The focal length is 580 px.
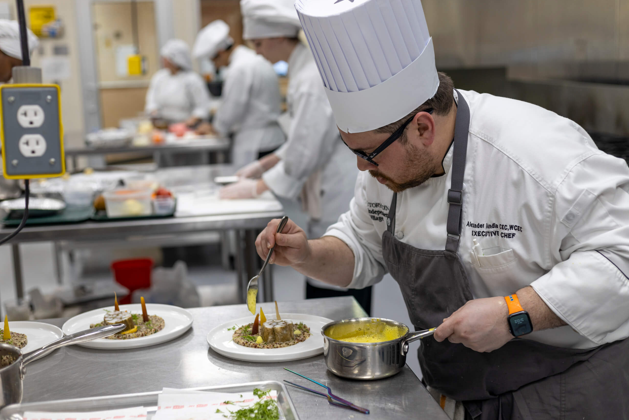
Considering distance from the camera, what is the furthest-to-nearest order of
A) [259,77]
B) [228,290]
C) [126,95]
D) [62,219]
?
[126,95], [259,77], [228,290], [62,219]

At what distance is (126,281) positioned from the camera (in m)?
3.22

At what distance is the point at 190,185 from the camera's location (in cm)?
325

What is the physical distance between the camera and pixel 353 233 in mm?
1631

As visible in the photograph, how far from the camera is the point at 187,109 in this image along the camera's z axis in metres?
6.64

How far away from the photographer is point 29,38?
2.54m

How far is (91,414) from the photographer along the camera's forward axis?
1017mm

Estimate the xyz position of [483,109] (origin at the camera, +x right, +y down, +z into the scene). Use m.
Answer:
(0.38, -0.23, 1.33)

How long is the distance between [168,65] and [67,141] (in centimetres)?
166

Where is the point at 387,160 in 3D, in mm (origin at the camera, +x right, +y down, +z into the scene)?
(158, -106, 1269)

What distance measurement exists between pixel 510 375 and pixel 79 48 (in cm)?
811

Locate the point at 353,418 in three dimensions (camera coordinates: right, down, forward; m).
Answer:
(0.07, 0.36, 1.00)

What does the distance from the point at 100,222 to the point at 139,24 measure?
648cm

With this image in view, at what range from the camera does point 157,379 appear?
1182mm

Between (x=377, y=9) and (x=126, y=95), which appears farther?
(x=126, y=95)

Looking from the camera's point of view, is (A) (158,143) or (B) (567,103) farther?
(A) (158,143)

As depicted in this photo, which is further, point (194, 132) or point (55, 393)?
point (194, 132)

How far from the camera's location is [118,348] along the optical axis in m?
1.33

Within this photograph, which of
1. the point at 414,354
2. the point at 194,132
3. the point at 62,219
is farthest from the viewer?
the point at 194,132

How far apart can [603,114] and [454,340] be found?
75.4 inches

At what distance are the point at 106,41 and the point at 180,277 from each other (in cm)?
603

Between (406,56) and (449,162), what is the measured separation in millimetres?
261

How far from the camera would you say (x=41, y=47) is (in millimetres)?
7942
